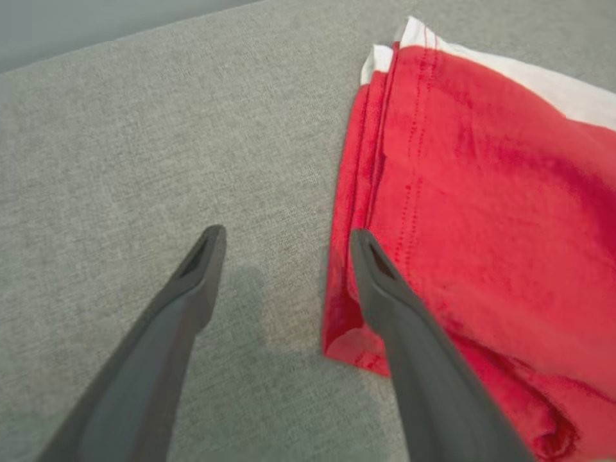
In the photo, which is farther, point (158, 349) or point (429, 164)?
point (429, 164)

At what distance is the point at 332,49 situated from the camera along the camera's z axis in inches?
6.47

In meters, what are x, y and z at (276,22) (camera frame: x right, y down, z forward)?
(-0.017, -0.112, 0.163)

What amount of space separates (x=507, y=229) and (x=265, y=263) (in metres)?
0.104

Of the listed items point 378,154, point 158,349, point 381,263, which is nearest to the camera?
point 158,349

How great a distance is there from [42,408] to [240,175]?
0.113 metres

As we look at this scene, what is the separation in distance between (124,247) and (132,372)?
0.239 feet

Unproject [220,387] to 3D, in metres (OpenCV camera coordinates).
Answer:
(-0.031, 0.056, 0.111)

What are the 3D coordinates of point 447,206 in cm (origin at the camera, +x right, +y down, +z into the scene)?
(5.9, -1.0, 13.8)

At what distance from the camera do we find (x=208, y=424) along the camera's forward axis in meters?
0.107

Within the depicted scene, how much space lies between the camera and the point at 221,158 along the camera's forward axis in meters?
0.133

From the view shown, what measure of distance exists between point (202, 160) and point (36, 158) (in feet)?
0.238

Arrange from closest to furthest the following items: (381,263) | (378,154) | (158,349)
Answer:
(158,349) < (381,263) < (378,154)

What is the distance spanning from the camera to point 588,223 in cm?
14.3

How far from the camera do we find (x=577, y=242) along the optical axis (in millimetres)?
141

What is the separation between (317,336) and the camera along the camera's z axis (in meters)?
0.121

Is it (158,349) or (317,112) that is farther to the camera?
(317,112)

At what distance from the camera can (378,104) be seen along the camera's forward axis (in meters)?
0.149

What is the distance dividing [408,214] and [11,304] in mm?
159

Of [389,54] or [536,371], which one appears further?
[389,54]

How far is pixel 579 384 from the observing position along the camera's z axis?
11.8 cm

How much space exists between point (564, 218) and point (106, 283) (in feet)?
0.633

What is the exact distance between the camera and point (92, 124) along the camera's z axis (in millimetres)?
130
